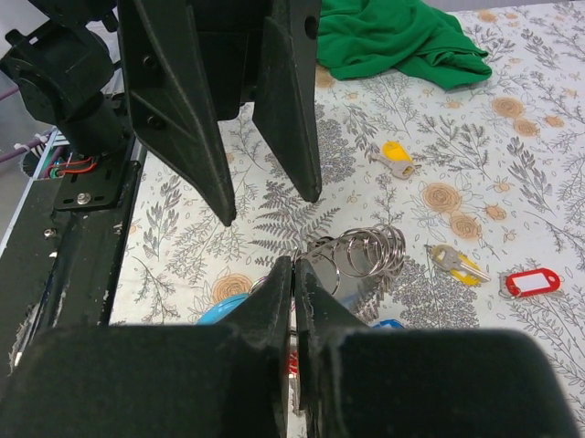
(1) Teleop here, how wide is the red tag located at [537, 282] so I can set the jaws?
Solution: about 2.2 cm
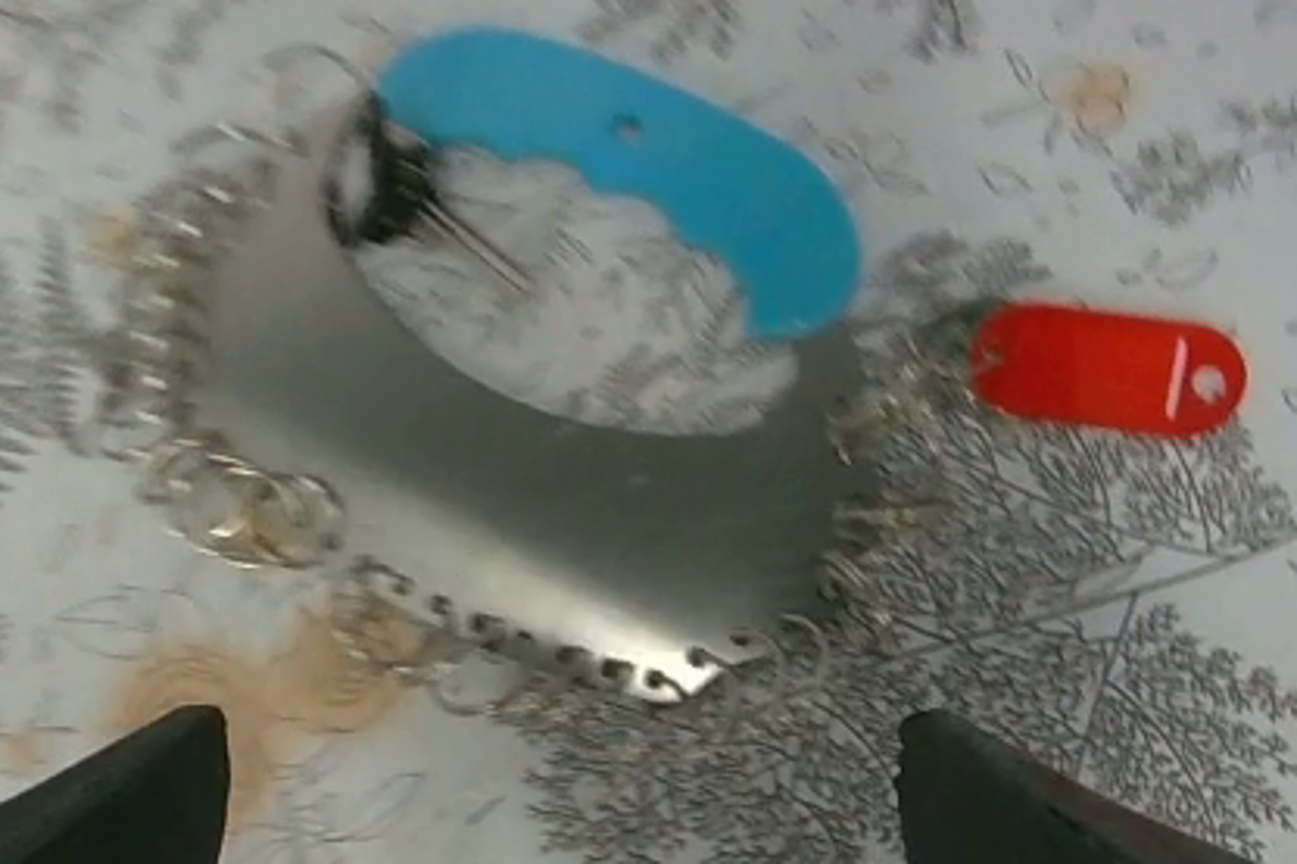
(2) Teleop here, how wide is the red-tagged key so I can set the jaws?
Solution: about 2.1 cm
